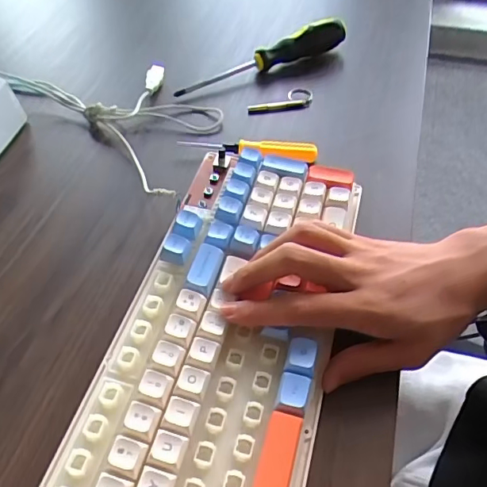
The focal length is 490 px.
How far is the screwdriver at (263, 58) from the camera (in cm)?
53.2
